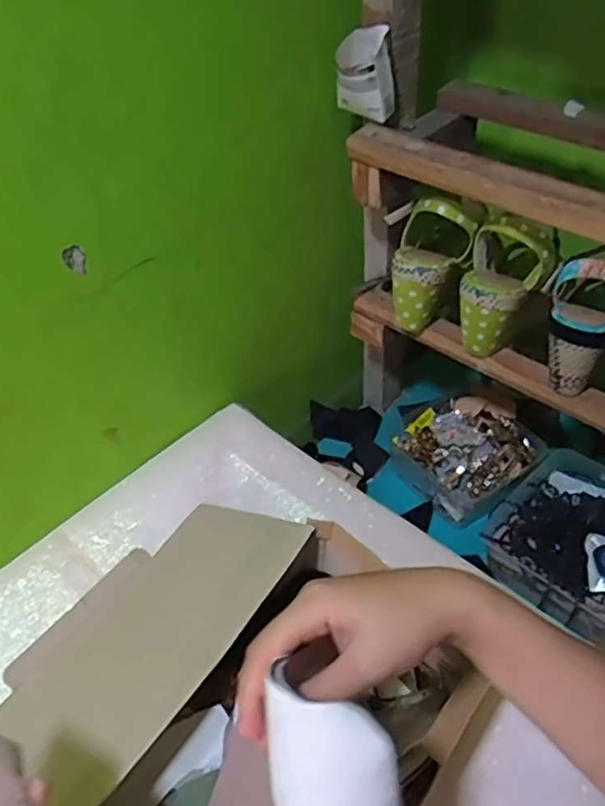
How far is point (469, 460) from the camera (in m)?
0.846
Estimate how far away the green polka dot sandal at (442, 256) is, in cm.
70.1
